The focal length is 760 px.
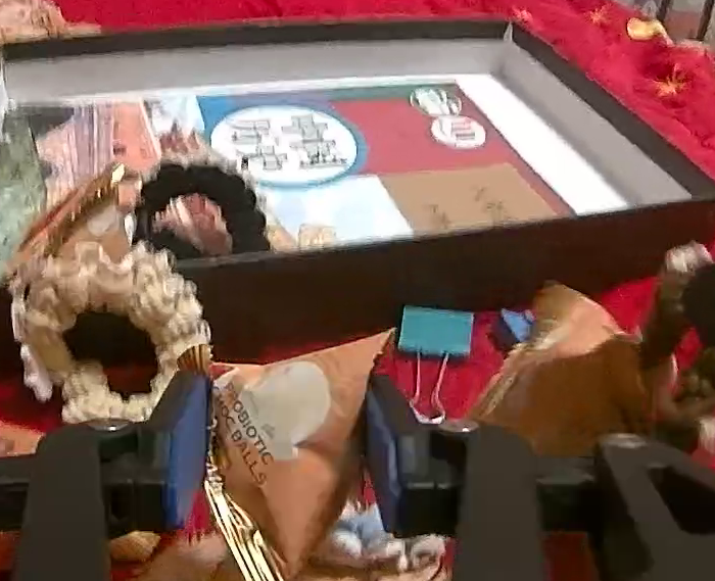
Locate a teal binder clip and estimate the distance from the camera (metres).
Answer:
(435, 332), 0.275 metres

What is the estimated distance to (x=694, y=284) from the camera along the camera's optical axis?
0.171 meters

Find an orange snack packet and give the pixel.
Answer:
[292, 427]

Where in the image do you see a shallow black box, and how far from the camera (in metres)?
(323, 274), 0.258 metres

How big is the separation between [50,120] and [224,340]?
186 mm

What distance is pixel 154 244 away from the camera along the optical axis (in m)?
0.267

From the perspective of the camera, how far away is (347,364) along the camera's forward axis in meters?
0.147

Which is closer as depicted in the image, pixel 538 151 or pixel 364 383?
pixel 364 383

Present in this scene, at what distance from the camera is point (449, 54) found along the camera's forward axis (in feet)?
1.508

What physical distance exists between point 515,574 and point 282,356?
0.206 m

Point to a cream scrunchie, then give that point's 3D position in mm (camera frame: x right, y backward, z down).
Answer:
[108, 335], at (-79, -234, 15)

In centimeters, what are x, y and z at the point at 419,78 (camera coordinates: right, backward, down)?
(3.9, -45.0, -12.8)

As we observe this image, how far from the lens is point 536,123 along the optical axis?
42.8 cm

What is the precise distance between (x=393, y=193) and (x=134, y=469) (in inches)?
10.51

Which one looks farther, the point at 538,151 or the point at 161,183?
the point at 538,151

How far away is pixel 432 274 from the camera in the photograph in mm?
274

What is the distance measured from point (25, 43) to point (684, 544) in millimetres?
406

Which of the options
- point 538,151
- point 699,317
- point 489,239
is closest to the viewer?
point 699,317

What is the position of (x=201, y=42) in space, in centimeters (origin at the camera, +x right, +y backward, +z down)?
(-8.7, -40.8, -13.9)

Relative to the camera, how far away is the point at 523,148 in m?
0.399

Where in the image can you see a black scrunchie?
(200, 207)

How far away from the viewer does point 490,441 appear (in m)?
0.101
